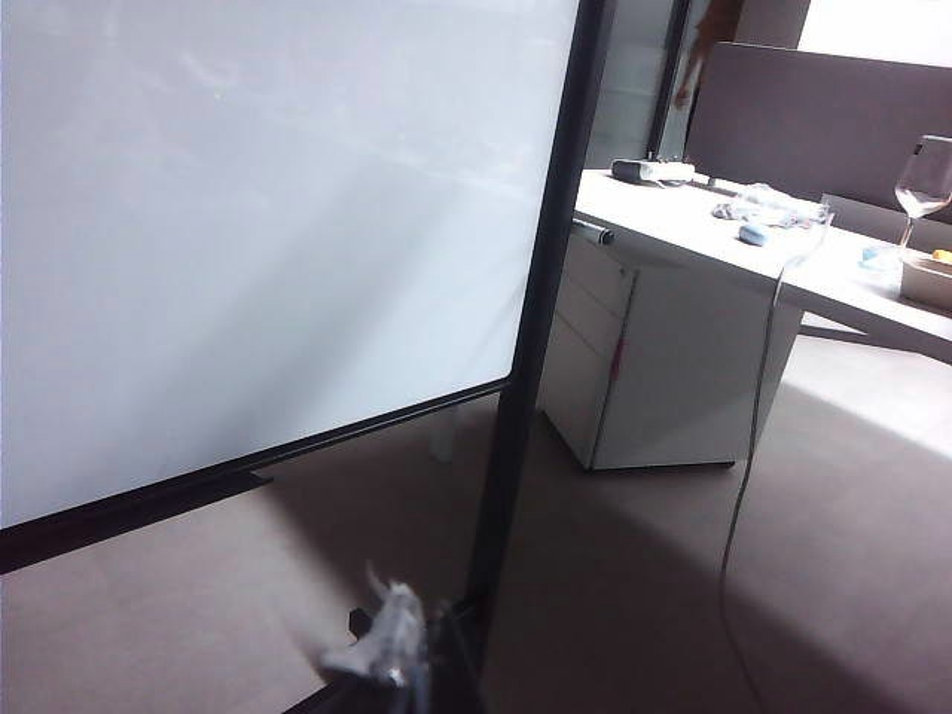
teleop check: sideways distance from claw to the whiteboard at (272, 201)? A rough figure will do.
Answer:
Left: 145 mm
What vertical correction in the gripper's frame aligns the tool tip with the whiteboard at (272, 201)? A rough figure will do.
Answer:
Down: 53 mm
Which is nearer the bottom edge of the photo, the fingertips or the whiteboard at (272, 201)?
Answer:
The fingertips
